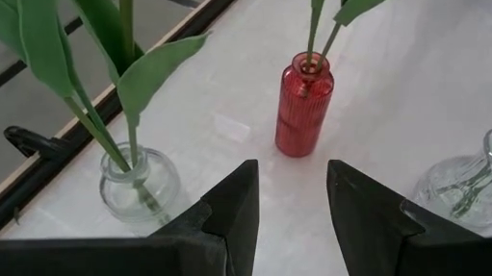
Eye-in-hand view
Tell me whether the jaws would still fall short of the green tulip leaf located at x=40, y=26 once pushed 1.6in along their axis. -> Yes
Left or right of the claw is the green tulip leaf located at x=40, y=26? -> Left
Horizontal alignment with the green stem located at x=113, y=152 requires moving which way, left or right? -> Left
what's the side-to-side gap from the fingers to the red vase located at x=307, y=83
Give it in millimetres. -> Right by 29mm
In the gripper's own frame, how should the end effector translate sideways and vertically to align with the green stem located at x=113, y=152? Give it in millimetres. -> Left by 117mm / down by 40mm
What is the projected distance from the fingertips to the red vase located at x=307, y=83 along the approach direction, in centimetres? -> 18.8cm
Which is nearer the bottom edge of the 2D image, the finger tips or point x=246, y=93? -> The finger tips
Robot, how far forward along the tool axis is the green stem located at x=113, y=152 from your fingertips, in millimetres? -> 101mm
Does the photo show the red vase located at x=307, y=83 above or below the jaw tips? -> Above
